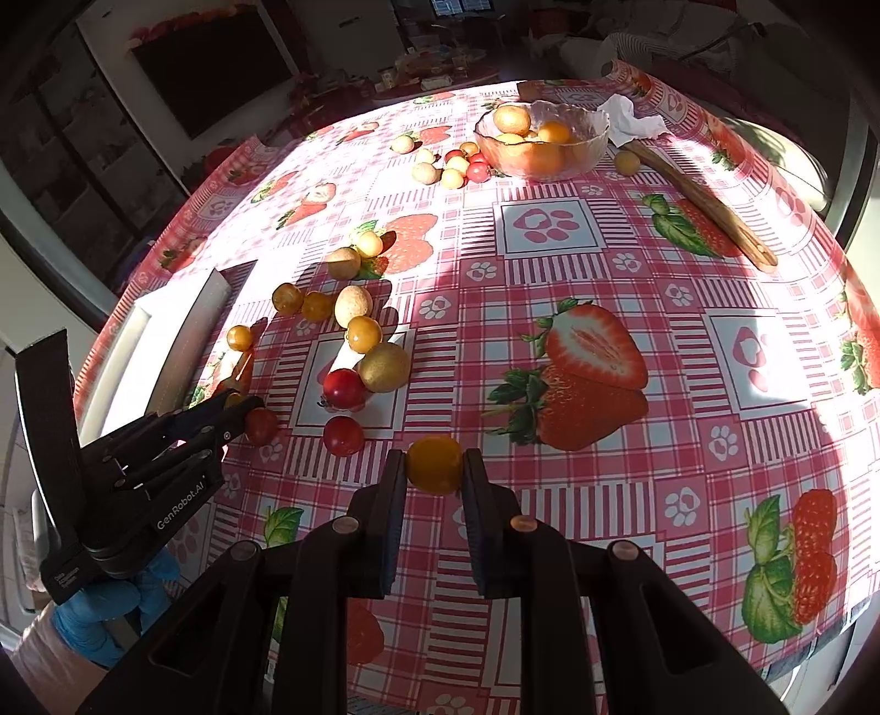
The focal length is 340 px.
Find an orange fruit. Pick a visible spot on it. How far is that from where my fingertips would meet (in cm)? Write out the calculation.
Where the fingertips would meet: at (433, 469), depth ≈ 12.9 cm
Orange fruit: at (432, 457), depth ≈ 11.6 cm
Ahead = object depth - fingertip depth = 11.6 - 12.9 = -1.3 cm
Right of the fingertips ≈ -0.1 cm
Down from the fingertips ≈ -0.8 cm
Straight-line distance = √(ahead² + right² + down²) = √((-1.3)² + (-0.1)² + (-0.8)²) = 1.5 cm
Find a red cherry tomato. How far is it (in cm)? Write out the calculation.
Position in the image: (344, 435)
Edges: (327, 421), (357, 451)
Size in the image = √((357 - 327)² + (451 - 421)²) = 42 px
Physical size ≈ 2.1 cm
Distance = focal length · physical size / size in the image = 340 · 2.1 / 42 = 17.0 cm
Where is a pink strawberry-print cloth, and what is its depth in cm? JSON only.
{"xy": [646, 485], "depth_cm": 12.2}
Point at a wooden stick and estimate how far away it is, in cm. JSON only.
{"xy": [686, 185], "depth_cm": 19.5}
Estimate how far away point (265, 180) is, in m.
0.48
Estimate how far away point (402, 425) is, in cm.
17.3
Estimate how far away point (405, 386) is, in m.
0.18
